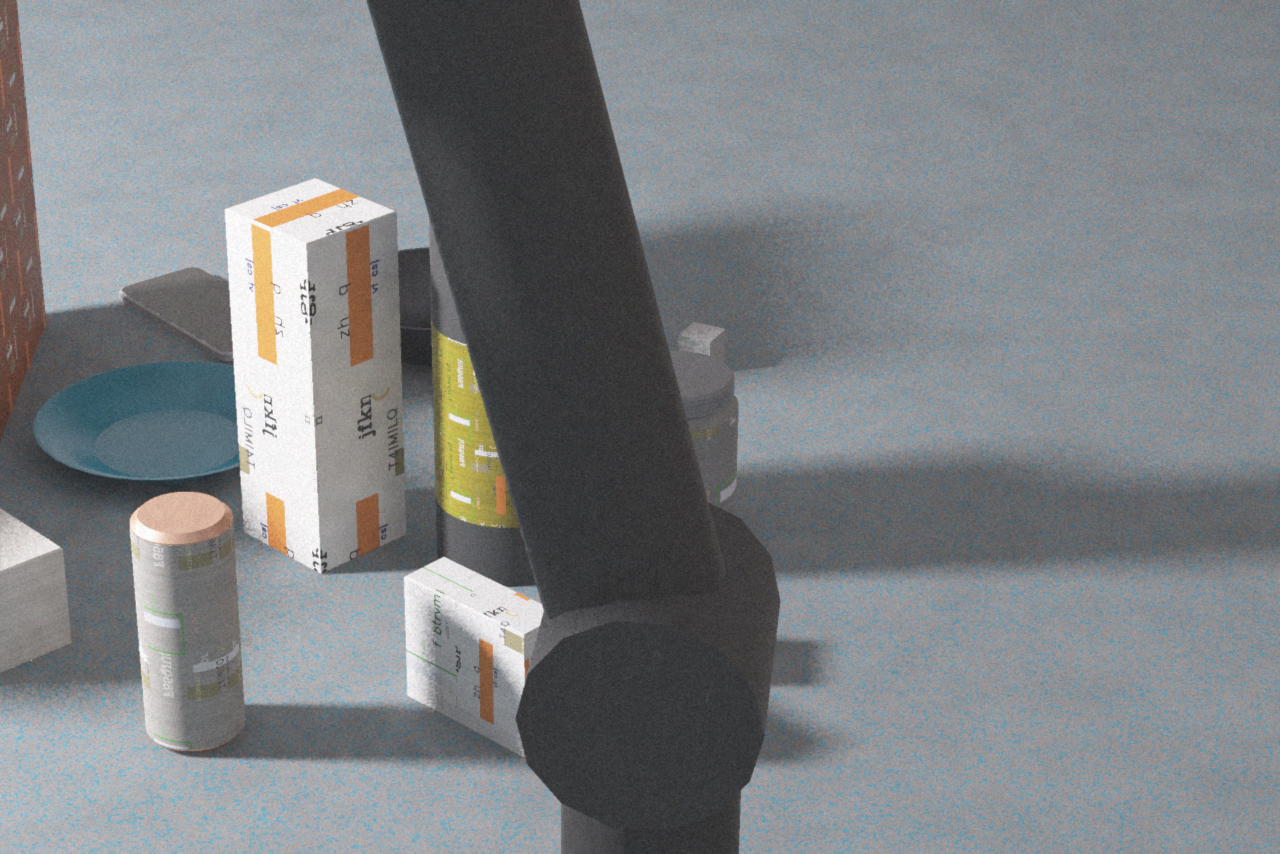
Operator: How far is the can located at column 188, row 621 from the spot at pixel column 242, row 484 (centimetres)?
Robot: 25
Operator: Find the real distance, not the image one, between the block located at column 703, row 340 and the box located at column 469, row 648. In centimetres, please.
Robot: 47
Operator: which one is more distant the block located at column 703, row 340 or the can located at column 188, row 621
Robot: block
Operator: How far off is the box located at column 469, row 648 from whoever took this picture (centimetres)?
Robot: 152
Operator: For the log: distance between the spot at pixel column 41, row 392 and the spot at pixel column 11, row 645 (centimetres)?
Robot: 35
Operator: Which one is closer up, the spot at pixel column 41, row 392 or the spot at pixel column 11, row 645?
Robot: spot at pixel column 11, row 645
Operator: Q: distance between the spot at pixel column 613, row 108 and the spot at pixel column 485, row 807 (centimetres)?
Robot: 103
